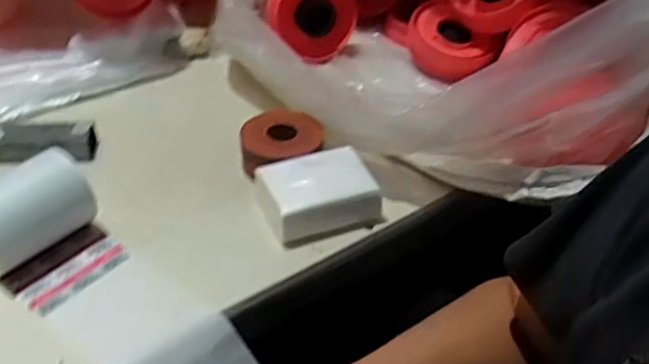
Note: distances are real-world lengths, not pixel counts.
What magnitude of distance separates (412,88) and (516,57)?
0.879ft

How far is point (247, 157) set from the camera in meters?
0.719

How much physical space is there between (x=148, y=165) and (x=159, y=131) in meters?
0.061

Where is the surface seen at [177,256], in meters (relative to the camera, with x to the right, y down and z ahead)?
(-0.152, 0.077, 0.654)

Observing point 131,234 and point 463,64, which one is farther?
point 463,64

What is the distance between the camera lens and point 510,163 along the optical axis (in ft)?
2.249

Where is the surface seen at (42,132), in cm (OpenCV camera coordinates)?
(-33.4, -5.8, 75.2)

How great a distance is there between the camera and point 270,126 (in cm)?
75.1

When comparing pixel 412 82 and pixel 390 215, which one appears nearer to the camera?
pixel 390 215

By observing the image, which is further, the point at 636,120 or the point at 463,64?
the point at 463,64

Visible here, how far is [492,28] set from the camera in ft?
2.878

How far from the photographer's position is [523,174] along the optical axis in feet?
2.217

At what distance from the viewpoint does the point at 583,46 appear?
24.31 inches

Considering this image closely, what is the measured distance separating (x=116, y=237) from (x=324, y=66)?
421 millimetres

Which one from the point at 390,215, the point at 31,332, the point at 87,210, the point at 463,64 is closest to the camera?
the point at 31,332

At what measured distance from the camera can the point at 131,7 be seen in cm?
93.9

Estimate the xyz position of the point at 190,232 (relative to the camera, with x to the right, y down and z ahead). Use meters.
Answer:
(-0.146, 0.055, 0.691)

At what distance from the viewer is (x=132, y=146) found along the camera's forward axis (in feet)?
2.591

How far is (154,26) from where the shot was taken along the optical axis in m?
0.957

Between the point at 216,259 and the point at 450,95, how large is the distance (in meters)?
0.298

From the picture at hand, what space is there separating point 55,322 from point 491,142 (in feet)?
1.511

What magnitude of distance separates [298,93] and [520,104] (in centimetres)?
27.6

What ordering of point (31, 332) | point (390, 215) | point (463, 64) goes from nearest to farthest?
point (31, 332), point (390, 215), point (463, 64)
